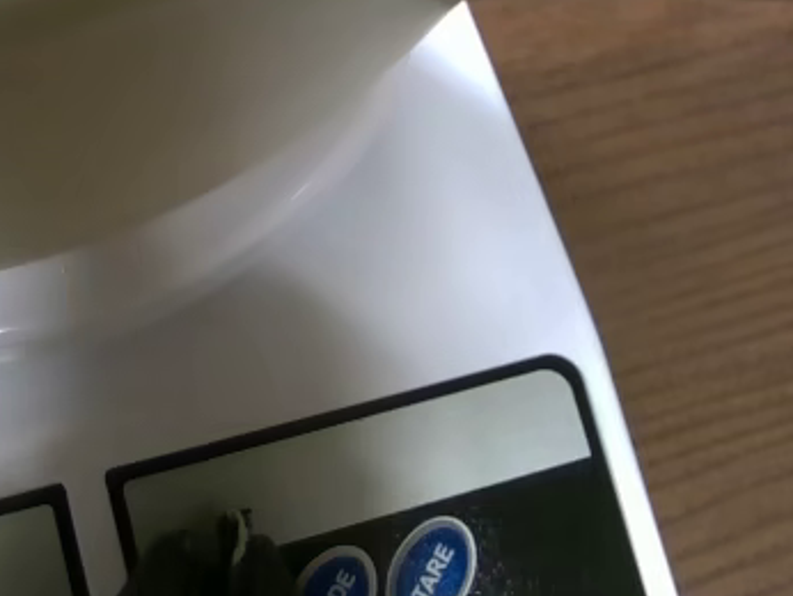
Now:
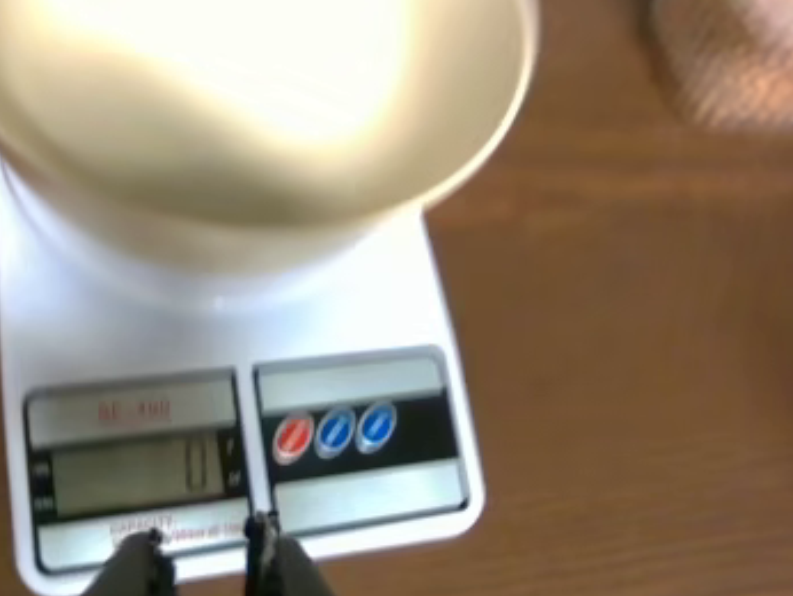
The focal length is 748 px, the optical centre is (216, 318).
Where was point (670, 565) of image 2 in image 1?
out of view
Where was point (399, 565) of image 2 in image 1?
out of view
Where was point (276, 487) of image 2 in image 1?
out of view
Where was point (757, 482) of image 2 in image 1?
out of view
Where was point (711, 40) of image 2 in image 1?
out of view
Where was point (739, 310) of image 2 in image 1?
out of view
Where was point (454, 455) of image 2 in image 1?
out of view
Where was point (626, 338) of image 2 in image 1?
out of view
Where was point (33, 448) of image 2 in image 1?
out of view
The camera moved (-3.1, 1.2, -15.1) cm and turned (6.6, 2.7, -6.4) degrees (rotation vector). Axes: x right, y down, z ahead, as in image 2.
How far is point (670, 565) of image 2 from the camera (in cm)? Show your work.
Same point in image 1: out of view, so can't triangulate
Estimated depth ≈ 26.2 cm
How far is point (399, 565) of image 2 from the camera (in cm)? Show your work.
Same point in image 1: out of view, so can't triangulate
Estimated depth ≈ 24.8 cm
